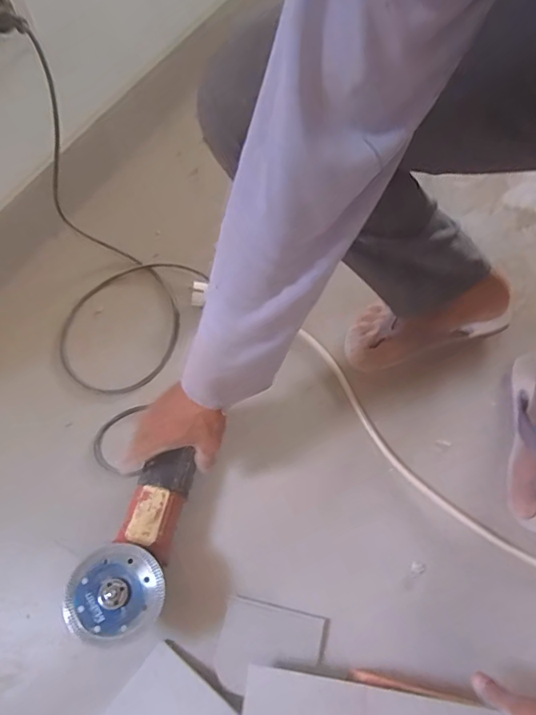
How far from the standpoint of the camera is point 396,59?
0.803 feet

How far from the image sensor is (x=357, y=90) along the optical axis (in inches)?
10.08

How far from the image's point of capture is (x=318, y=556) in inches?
20.98

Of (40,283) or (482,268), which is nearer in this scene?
(482,268)

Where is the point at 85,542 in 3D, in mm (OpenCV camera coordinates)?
(-227, 232, 526)

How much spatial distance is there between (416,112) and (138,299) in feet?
1.73

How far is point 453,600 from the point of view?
49.5 centimetres

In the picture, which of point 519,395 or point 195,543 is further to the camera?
point 519,395

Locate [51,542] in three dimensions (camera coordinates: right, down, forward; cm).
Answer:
(-26.6, 23.0, 52.0)

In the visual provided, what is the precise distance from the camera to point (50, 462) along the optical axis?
577 millimetres

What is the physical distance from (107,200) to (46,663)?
0.73 metres

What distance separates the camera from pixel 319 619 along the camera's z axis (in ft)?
1.59

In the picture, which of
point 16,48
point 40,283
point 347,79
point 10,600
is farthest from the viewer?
point 40,283

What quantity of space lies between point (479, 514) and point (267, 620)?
30.0 centimetres

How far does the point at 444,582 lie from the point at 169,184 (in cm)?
78.9

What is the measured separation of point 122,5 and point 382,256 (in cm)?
47.7

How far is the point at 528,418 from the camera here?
0.60 metres

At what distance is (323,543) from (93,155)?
734 millimetres

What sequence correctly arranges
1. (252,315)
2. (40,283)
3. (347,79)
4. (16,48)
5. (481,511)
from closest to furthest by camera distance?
(347,79) → (252,315) → (481,511) → (16,48) → (40,283)

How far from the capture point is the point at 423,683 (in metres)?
0.42

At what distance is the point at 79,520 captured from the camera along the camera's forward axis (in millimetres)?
536

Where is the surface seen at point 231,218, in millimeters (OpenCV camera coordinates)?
(-28, -101, 359)

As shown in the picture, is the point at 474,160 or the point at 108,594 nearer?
the point at 108,594
